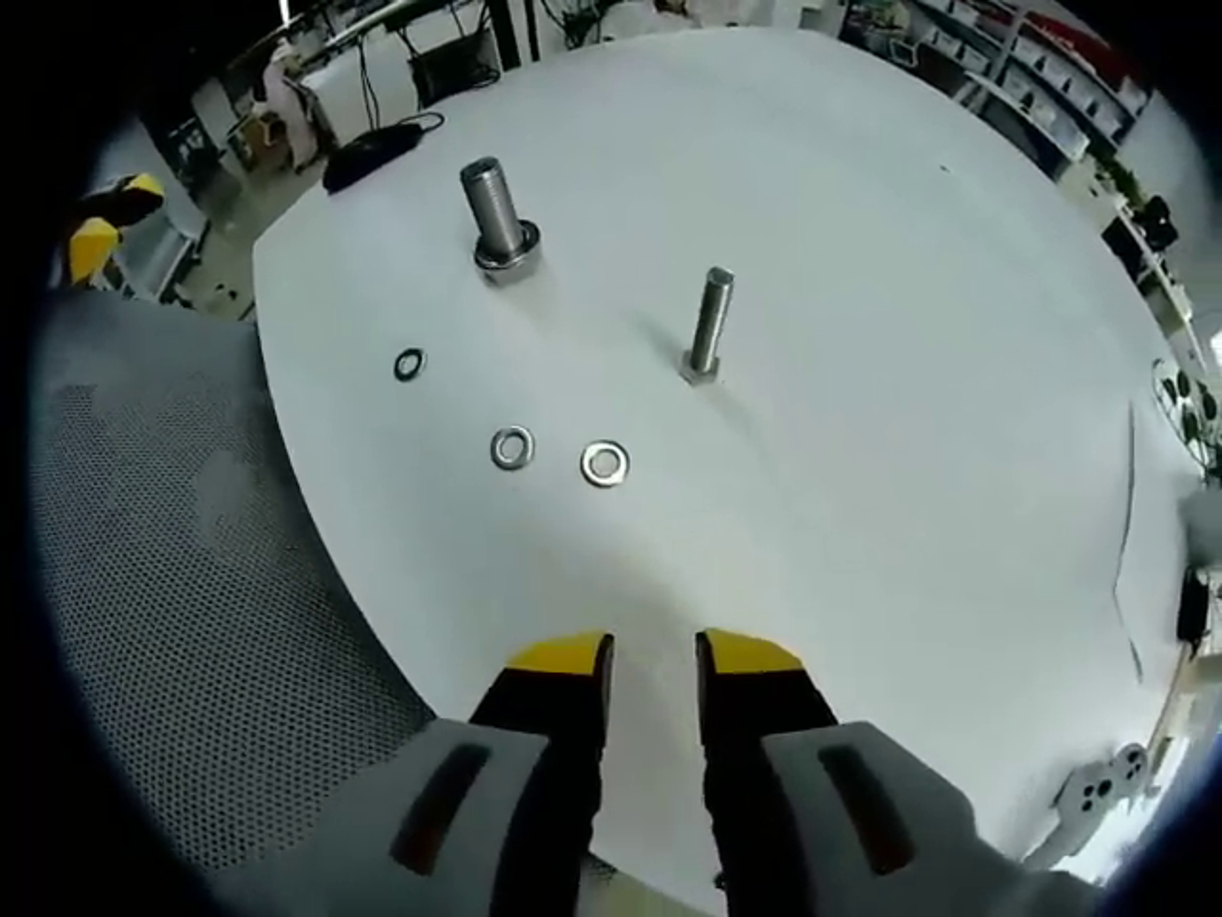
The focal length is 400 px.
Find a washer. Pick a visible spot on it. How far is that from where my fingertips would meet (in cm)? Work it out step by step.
Where the fingertips would meet: at (669, 621), depth ≈ 12.8 cm
Washer: at (600, 447), depth ≈ 16.3 cm
Ahead = object depth - fingertip depth = 16.3 - 12.8 = 3.5 cm
Right of the fingertips ≈ -2.6 cm
Down from the fingertips ≈ -5.9 cm
Distance = sqrt(ahead^2 + right^2 + down^2) = sqrt(3.5^2 + (-2.6)^2 + (-5.9)^2) = 7.3 cm
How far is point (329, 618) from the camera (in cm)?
14.7
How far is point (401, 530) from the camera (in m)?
0.155
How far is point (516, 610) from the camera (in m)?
0.145
